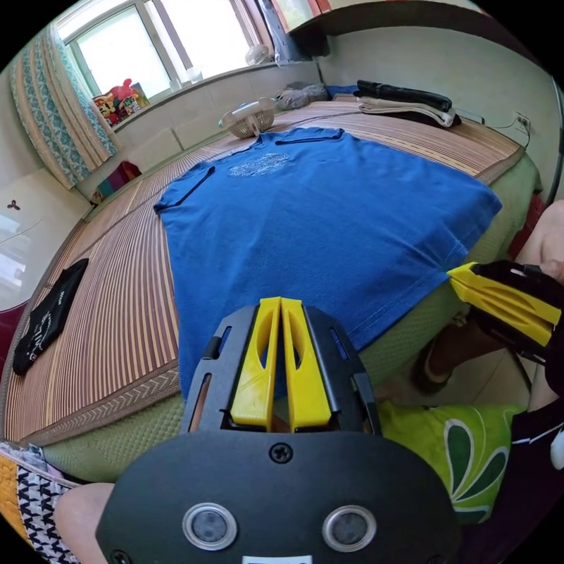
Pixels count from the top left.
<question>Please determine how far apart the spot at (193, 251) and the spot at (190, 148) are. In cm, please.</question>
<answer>Approximately 204.7 cm</answer>
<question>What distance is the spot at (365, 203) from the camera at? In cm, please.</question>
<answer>Approximately 33.1 cm</answer>
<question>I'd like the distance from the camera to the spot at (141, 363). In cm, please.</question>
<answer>Approximately 23.9 cm</answer>
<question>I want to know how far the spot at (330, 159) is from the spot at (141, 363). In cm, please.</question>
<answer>Approximately 63.0 cm</answer>
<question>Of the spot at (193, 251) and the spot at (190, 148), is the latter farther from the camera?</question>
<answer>Yep</answer>
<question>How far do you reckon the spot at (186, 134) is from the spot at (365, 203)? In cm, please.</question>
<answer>Approximately 237.7 cm</answer>
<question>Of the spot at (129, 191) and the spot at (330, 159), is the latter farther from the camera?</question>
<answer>Nope</answer>
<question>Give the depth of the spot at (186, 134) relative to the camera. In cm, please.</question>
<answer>Approximately 171.7 cm</answer>
